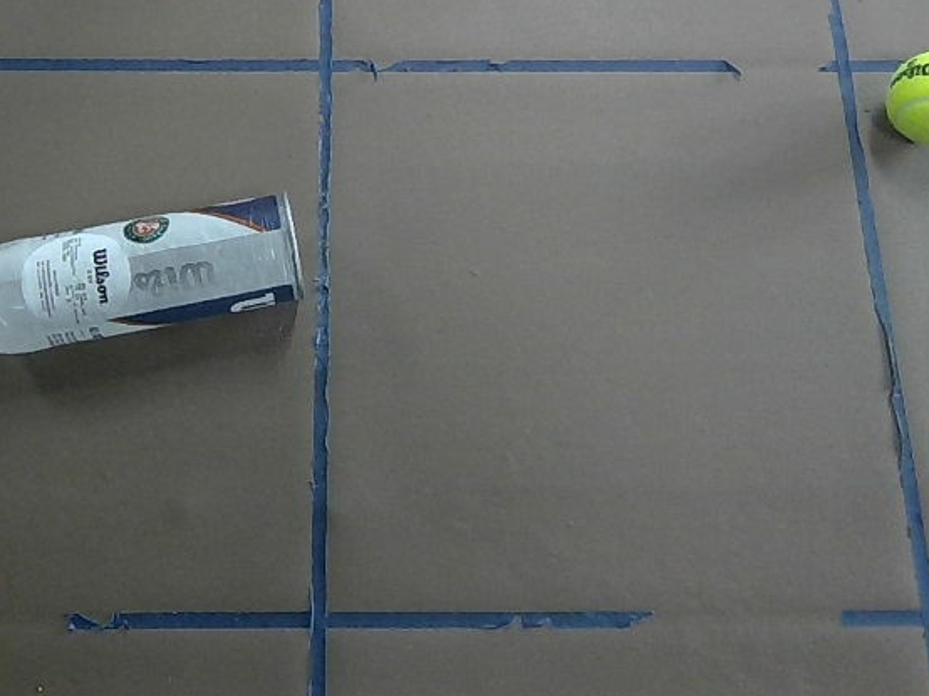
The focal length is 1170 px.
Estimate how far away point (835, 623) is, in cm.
75.8
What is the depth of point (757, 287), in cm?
83.6
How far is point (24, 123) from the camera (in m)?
0.879
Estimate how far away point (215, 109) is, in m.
0.885
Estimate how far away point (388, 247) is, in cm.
84.9
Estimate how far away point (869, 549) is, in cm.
77.3
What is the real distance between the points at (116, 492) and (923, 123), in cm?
62.1
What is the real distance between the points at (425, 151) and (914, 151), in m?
0.363
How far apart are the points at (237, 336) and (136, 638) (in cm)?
20.7
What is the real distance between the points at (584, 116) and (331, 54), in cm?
19.8
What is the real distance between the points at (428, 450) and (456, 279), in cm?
12.3
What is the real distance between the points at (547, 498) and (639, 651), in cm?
11.0
